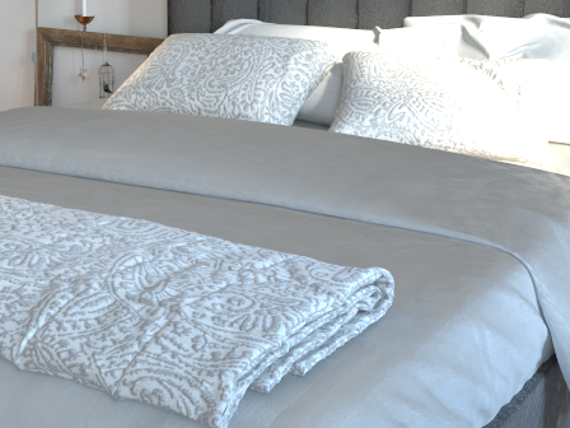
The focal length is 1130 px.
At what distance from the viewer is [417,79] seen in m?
2.60

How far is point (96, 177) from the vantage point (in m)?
2.20

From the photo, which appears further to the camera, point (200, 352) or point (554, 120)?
point (554, 120)

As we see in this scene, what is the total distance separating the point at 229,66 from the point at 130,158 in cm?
65

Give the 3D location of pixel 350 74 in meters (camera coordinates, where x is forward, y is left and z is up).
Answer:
(2.67, -0.16, 0.33)

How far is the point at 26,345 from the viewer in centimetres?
136

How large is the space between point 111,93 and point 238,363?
2.85 m

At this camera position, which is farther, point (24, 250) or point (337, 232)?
point (337, 232)

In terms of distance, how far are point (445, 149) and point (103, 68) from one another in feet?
5.73

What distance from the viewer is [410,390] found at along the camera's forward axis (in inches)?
54.6

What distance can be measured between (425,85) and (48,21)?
1.91 meters

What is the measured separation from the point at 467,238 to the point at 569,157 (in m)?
0.82

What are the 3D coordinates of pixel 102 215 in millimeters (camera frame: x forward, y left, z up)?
(1698, 266, -2)

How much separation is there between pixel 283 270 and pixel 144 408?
29 centimetres

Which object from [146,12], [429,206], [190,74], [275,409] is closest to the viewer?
[275,409]

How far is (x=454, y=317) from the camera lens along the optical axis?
5.09 feet

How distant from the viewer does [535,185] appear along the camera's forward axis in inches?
85.2

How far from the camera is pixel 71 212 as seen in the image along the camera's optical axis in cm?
172

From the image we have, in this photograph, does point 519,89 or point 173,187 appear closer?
point 173,187

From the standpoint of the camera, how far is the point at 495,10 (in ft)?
9.98

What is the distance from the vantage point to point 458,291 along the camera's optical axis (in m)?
1.62

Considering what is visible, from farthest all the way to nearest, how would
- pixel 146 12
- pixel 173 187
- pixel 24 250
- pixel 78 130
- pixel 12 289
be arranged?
pixel 146 12 > pixel 78 130 > pixel 173 187 > pixel 24 250 > pixel 12 289

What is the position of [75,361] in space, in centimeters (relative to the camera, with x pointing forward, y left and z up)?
(131, 23, -17)
